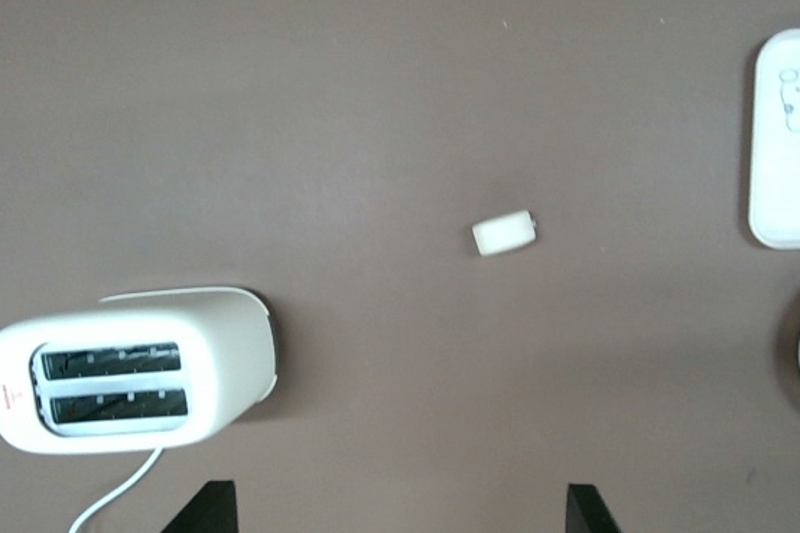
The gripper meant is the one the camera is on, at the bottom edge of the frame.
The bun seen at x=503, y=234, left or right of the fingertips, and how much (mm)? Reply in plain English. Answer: The horizontal offset in the image from the tool tip to the bun seen at x=503, y=234 is 79 mm right.
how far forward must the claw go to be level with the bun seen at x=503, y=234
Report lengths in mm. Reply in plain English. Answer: In the pointing direction, the distance still to close between the jaws and the bun seen at x=503, y=234 is 425 mm.
